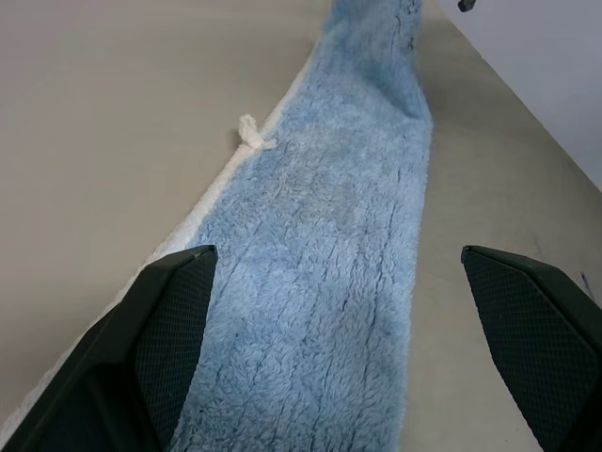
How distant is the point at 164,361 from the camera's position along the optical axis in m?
0.068

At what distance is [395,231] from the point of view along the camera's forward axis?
0.173 metres

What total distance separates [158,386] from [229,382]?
5.0 centimetres

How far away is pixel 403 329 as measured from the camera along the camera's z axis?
13.8cm

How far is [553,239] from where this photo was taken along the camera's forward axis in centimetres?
20.7

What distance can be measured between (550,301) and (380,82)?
0.223 m

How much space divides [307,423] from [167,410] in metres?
0.054

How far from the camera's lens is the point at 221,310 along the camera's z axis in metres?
0.128

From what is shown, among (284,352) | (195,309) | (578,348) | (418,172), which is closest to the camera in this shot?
(578,348)

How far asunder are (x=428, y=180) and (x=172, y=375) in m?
0.187

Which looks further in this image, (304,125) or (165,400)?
(304,125)

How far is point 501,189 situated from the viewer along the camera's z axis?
228 mm

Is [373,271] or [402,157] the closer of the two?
[373,271]

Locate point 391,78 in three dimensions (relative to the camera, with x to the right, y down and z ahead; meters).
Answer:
(0.062, -0.103, 0.254)

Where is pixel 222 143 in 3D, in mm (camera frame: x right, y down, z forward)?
(-43, -46, 204)

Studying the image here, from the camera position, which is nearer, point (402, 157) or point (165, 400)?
point (165, 400)

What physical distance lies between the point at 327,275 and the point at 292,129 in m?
0.105

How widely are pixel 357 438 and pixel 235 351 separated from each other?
45 mm

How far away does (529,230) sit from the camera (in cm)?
20.8

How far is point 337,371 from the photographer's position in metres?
0.122

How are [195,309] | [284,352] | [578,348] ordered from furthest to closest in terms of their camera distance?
1. [284,352]
2. [195,309]
3. [578,348]

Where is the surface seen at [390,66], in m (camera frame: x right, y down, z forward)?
(0.061, -0.110, 0.251)

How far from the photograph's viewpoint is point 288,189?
0.589 ft
